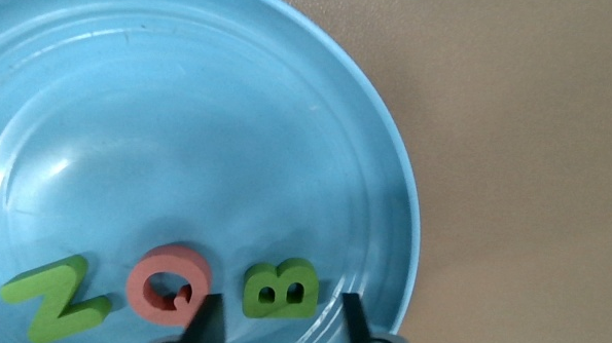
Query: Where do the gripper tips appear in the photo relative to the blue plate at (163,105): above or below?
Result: Below.
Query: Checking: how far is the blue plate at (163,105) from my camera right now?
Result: Around 14.6 centimeters.
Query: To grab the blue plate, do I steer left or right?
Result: Left.
